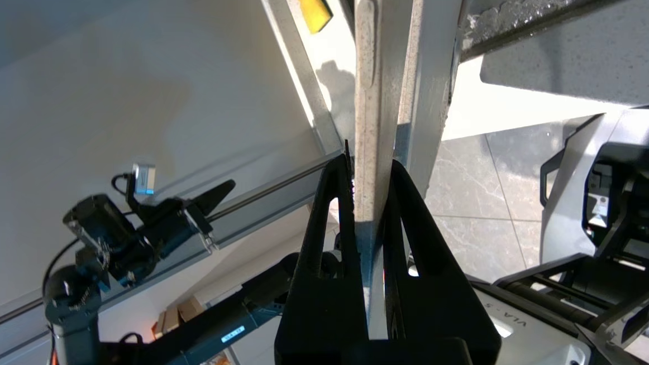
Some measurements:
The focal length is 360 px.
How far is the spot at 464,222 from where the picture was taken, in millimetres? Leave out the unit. 1742
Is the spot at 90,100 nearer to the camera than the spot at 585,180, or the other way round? spot at 90,100
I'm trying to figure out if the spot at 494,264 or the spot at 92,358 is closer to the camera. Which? spot at 92,358
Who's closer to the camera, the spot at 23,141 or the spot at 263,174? spot at 23,141
